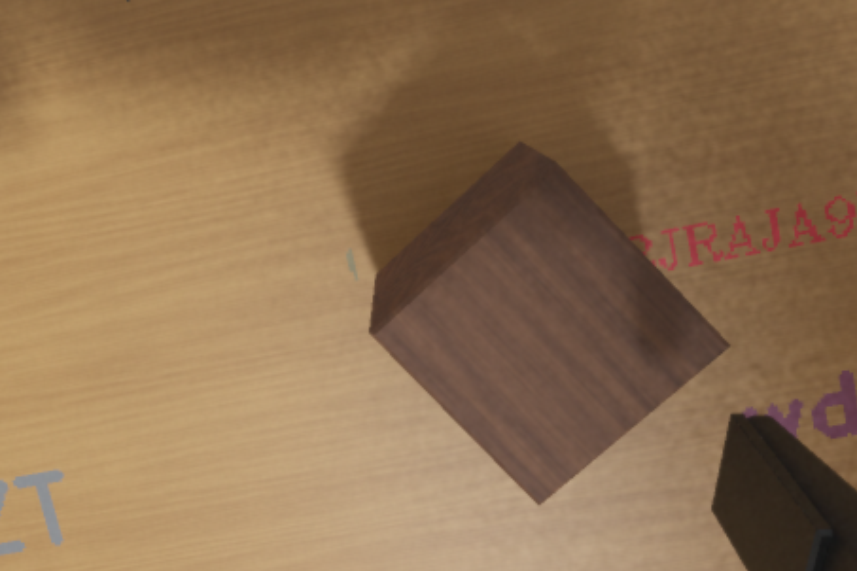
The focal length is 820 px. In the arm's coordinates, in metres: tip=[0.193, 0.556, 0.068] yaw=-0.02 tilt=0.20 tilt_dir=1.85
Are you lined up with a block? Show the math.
Block: at (538, 322)
Going straight down, the gripper lands at: (362, 309)
Error right in the image ≈ 0.030 m
Error up in the image ≈ 0.011 m
Image right, in the arm's axes = (cos(yaw), sin(yaw)) = (cos(-0.02), sin(-0.02)) = (1.000, -0.020)
Image up, in the arm's axes = (-sin(yaw), cos(yaw)) = (0.020, 1.000)
Move = error right * image right + error up * image up = 0.030 * (1.000, -0.020) + 0.011 * (0.020, 1.000) = (0.030, 0.010) m
Goal = tip + move = (0.193, 0.556) + (0.030, 0.010) = (0.223, 0.566) m
Length of the move = sqrt(0.030^2 + 0.010^2) = 0.032 m
Lined up (within 0.02 m)? 0.032 >= 0.02, so no
